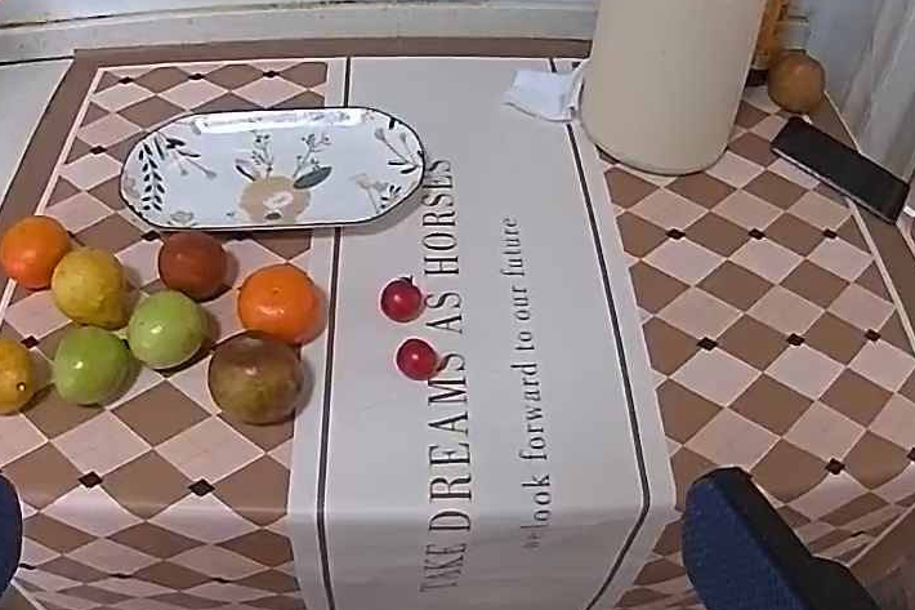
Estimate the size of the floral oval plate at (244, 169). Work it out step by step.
Real size ≈ 28.3 cm
Edge pixels: (121, 176), (425, 163)
Size in the image = √((425 − 121)² + (176 − 163)²) = 304 px
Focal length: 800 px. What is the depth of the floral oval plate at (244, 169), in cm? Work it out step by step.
Distance = focal length × real size / size in the image = 800 × 28.3 / 304 = 74.5 cm
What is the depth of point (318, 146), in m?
0.760
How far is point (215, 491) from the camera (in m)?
0.532
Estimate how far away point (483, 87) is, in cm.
82.6
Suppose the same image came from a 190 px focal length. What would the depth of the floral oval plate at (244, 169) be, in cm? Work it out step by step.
Distance = focal length × real size / size in the image = 190 × 28.3 / 304 = 17.7 cm
